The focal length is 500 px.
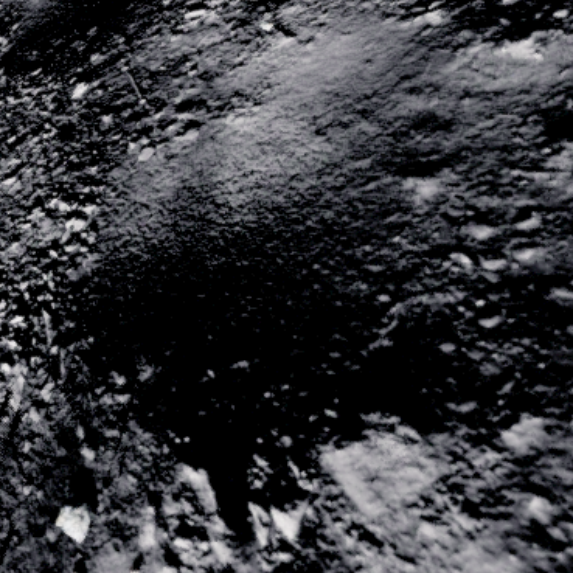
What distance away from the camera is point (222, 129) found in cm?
95

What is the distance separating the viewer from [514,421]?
0.55 meters

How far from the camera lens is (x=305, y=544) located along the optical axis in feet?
2.05

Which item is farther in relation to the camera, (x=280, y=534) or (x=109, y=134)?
(x=109, y=134)

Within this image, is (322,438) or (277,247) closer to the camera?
(322,438)

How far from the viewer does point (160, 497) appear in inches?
29.7

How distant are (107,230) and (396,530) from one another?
75cm

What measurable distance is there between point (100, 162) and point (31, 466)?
0.63 metres

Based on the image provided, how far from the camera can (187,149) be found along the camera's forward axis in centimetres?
98

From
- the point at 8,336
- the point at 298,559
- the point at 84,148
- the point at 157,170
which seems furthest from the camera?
the point at 84,148

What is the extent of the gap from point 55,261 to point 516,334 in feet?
2.99

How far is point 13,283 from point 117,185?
1.14ft

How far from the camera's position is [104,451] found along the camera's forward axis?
842mm

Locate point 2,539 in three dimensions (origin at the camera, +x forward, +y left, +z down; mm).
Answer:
(900, 488, 419)

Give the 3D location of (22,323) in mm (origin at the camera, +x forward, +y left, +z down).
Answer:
(1066, 574, 73)

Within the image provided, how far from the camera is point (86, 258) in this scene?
102 cm

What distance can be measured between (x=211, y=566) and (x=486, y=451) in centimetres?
37

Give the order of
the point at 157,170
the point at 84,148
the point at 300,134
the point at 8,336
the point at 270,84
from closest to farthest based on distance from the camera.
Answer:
the point at 300,134, the point at 270,84, the point at 157,170, the point at 8,336, the point at 84,148

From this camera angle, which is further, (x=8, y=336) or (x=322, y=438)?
(x=8, y=336)

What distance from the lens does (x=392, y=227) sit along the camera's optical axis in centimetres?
70

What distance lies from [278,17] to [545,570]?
959 mm

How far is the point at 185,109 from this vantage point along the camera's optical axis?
1.02m

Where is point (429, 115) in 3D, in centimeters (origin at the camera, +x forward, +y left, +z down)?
(74, -22, -26)
